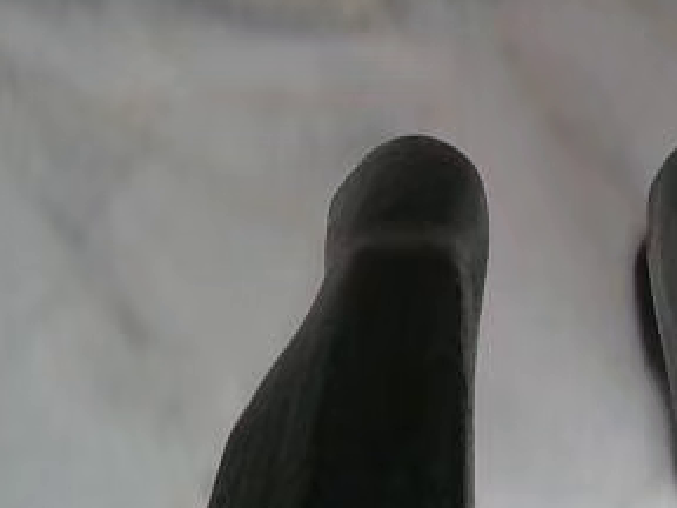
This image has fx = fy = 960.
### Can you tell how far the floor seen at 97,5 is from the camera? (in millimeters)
633

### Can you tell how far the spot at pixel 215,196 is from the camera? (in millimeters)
628

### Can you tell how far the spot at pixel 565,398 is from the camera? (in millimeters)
591

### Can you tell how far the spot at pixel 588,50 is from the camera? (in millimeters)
568

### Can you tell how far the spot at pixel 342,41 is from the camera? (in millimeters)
600

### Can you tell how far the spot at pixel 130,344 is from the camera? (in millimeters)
649

